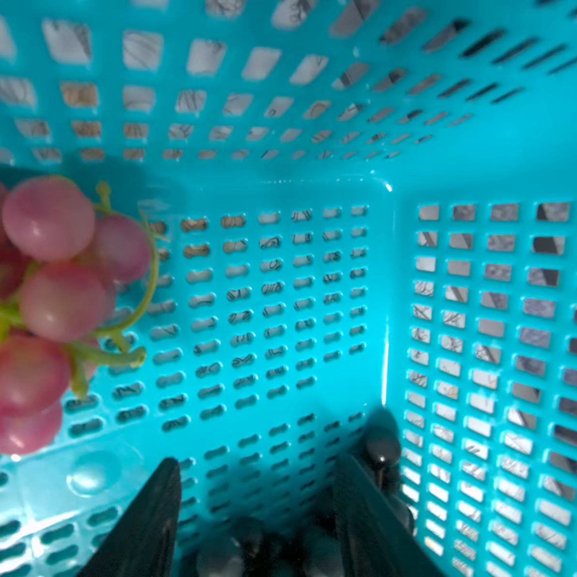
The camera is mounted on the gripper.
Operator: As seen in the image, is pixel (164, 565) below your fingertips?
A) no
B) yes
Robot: B
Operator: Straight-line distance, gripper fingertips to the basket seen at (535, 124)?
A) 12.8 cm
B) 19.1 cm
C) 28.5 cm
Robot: A
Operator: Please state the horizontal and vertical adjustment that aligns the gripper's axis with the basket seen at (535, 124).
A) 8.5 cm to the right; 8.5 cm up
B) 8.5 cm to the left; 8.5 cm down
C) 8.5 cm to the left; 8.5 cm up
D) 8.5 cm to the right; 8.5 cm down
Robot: A
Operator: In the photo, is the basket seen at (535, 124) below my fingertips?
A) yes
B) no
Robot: B
